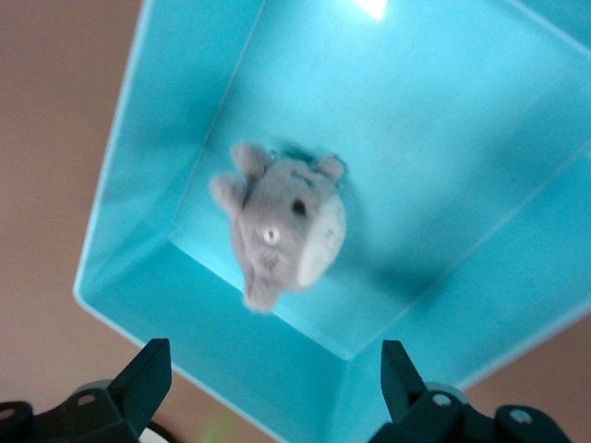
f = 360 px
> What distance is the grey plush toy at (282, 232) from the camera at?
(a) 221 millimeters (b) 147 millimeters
a
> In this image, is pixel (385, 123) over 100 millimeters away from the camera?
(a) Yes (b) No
a
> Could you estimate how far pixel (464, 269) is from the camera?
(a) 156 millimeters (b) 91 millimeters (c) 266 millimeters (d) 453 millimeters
c
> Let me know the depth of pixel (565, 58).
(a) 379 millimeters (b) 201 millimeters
b
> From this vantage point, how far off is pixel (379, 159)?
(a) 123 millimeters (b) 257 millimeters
b
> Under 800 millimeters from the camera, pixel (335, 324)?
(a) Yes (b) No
a
